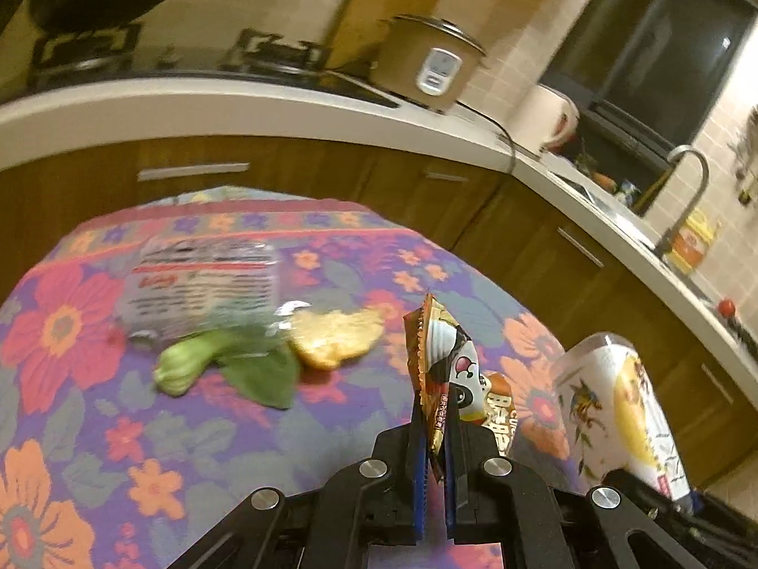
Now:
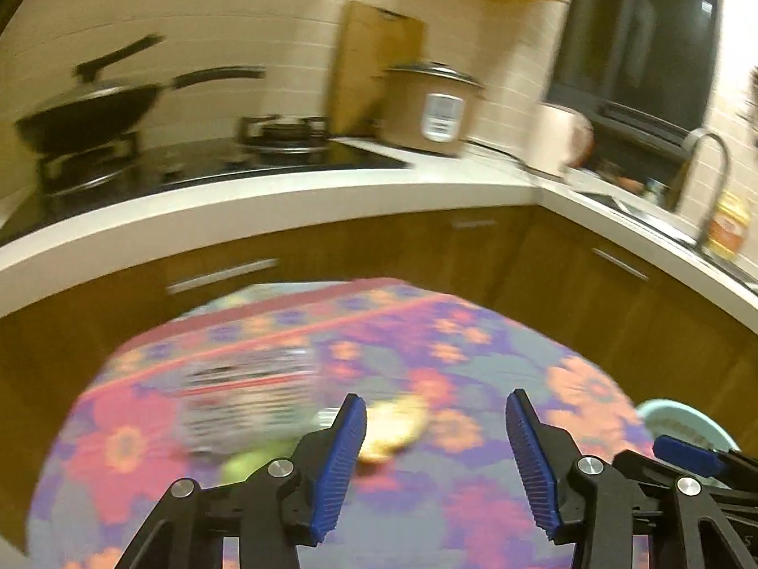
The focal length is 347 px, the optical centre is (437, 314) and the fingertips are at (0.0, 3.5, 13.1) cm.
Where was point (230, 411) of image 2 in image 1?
[181, 291]
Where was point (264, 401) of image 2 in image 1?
[220, 285]
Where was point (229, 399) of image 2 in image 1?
[182, 279]
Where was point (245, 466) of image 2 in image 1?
[189, 355]
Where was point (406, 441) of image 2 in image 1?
[359, 354]
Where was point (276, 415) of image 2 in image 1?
[230, 300]
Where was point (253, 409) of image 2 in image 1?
[207, 291]
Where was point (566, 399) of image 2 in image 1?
[519, 350]
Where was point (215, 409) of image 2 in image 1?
[165, 288]
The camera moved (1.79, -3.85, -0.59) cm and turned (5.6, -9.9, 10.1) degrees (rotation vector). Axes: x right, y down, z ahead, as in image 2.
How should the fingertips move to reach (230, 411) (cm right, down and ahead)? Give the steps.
Same point in image 1: (181, 291)
Lens distortion: too large to triangulate
Depth by eye ≈ 20.4 cm
Right of the camera ≈ -14.5 cm
Down from the camera ≈ 6.7 cm
From the fingertips = (right, down, depth) - fingertips = (-14.5, 6.7, 20.4) - (0.0, 3.5, 13.1) = (-14.5, 3.2, 7.3) cm
Is that point where the fingertips would close? no
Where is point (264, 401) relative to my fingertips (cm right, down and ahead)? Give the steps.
Same point in image 1: (220, 285)
Lens distortion: too large to triangulate
Depth by eye ≈ 21.6 cm
Right of the camera ≈ -12.1 cm
Down from the camera ≈ 6.0 cm
From the fingertips = (right, down, depth) - fingertips = (-12.1, 6.0, 21.6) - (0.0, 3.5, 13.1) = (-12.1, 2.5, 8.5) cm
Is that point where the fingertips would close? no
